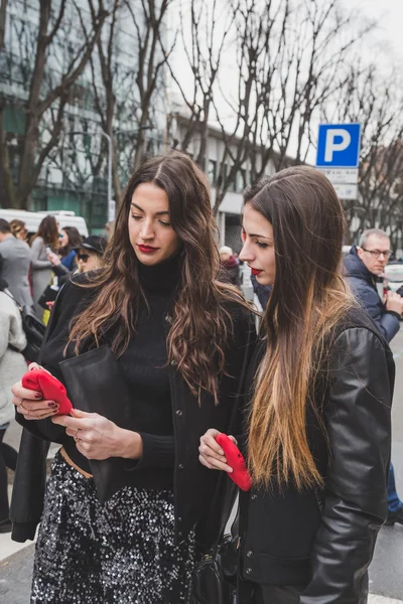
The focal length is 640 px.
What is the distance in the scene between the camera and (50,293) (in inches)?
274

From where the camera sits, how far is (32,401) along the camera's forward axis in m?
1.68

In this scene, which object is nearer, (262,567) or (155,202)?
(262,567)

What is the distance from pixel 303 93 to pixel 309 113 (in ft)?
4.39

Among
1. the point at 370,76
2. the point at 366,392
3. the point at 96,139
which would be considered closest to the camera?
the point at 366,392

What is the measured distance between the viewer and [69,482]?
76.3 inches

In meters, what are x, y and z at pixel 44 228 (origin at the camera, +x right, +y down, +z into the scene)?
(-1.92, -0.91, 7.82)

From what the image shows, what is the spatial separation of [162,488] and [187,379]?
0.35 m

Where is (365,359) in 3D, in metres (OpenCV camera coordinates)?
(0.37, 0.13, 1.46)

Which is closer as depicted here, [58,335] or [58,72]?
[58,335]

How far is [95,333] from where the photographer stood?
6.37 feet

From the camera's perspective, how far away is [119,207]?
2.18 m

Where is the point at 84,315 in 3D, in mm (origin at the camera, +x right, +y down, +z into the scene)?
(-368, 43, 2008)

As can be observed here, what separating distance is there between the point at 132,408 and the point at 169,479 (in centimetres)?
24

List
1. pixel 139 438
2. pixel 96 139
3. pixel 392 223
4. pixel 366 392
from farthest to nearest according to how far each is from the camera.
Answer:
pixel 392 223 → pixel 96 139 → pixel 139 438 → pixel 366 392

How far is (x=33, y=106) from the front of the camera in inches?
484

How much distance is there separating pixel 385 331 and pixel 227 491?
2254 millimetres

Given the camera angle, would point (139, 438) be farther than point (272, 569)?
Yes

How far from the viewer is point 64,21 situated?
22719 millimetres

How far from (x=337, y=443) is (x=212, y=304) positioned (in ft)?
2.32

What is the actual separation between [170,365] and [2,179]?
448 inches

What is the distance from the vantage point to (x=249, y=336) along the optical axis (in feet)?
6.66

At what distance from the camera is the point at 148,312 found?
6.68ft
